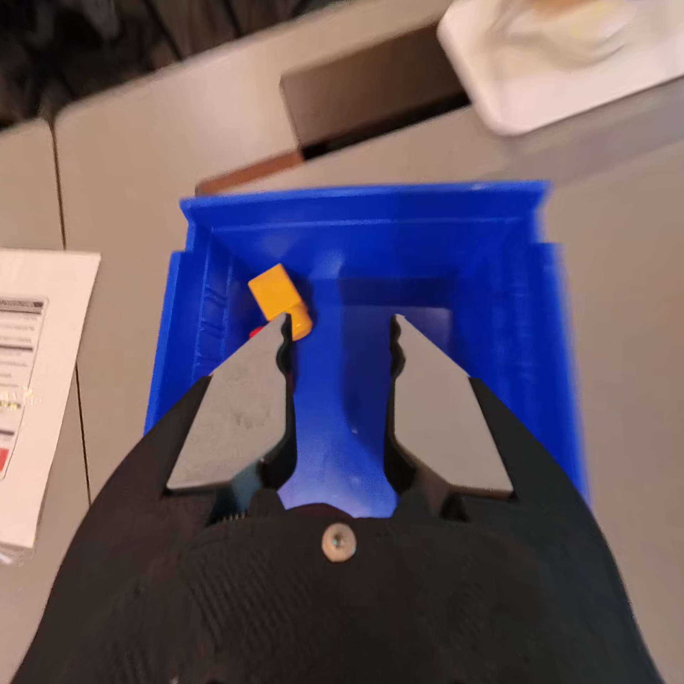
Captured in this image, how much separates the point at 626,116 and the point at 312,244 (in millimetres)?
309

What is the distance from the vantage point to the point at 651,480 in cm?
21.0

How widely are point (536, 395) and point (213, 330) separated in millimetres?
204

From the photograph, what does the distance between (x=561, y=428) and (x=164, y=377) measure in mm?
206

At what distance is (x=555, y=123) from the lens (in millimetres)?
266

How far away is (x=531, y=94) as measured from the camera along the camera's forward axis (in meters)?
0.27

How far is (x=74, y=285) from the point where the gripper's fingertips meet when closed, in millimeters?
315

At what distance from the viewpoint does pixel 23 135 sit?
34.1 cm

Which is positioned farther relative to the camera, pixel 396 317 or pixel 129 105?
pixel 129 105

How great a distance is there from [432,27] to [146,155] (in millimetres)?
334

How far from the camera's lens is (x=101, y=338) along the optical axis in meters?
0.28

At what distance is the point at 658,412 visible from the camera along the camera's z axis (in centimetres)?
21.6

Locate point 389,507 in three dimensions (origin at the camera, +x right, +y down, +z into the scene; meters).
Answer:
(0.037, 0.130, 0.226)

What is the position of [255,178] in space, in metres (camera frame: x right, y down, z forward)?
(-0.089, -0.169, 0.296)

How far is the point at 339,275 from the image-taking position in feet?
0.85

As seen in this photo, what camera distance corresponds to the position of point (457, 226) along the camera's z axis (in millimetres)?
189

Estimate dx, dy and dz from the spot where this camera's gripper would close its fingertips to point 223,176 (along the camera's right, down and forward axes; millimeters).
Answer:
(-124, -159, 148)

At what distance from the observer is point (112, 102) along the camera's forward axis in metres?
0.34

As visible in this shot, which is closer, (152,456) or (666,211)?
(152,456)

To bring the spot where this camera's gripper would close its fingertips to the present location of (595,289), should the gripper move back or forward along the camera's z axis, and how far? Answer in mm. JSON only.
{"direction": "forward", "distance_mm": 84}

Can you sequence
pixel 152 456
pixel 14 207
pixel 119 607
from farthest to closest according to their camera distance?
pixel 14 207 > pixel 152 456 > pixel 119 607

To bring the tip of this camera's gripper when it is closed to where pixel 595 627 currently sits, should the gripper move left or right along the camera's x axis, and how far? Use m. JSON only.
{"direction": "right", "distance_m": 0.038}

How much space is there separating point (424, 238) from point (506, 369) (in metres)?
0.10

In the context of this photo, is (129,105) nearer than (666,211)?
No

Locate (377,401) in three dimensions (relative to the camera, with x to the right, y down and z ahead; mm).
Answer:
(29, 50, 240)

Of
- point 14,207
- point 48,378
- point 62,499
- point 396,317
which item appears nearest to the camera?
point 396,317
